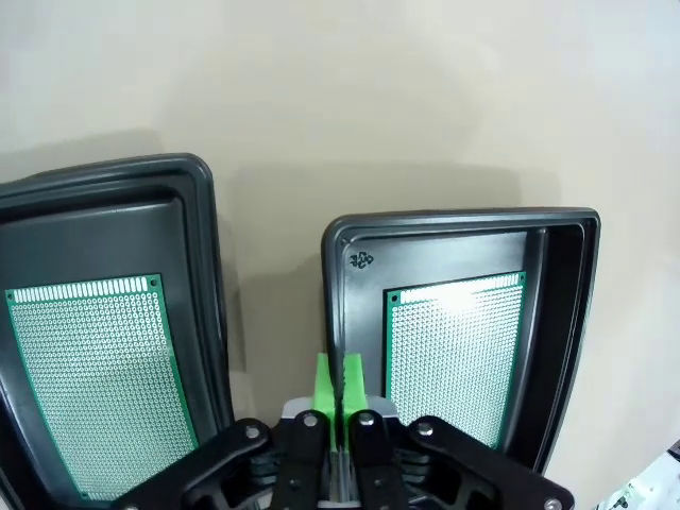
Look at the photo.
* **farthest of point (324, 24) and point (545, 494):** point (324, 24)
* **point (639, 165) depth value (inches):** 8.4
* **proximity winner point (39, 430) vs point (583, 153):** point (39, 430)
* **depth difference (point (285, 358) farther than point (159, 241)) (inches):** 1.1
* **point (545, 494) to point (324, 24) straight line (inches):** 7.2
* **point (39, 430) / point (639, 165) distance (inches):** 16.2
